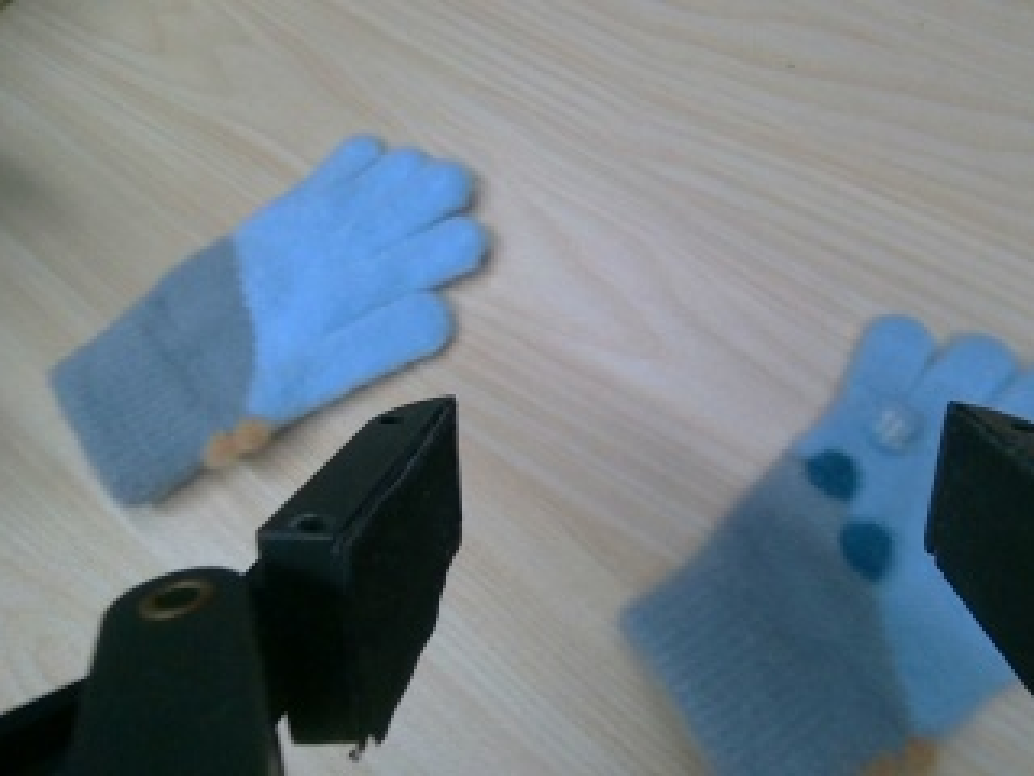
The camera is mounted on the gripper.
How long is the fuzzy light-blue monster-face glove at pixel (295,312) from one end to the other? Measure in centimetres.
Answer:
Around 13.4 cm
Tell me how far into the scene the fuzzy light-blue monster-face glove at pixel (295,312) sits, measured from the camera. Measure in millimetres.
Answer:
Around 212 mm
